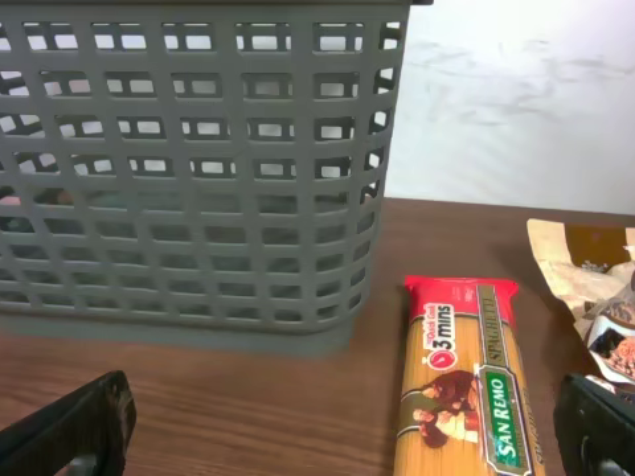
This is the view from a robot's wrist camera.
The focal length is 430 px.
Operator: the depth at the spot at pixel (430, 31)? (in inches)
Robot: 20.2 in.
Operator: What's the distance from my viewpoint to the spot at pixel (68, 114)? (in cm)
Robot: 24.1 cm.
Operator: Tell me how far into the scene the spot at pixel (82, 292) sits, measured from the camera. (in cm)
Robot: 33.1 cm.
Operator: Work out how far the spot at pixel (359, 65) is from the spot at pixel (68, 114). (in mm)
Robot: 160 mm.
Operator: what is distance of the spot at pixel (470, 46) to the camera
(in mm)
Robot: 509 mm.
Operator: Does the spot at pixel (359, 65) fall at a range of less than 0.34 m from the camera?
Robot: Yes.
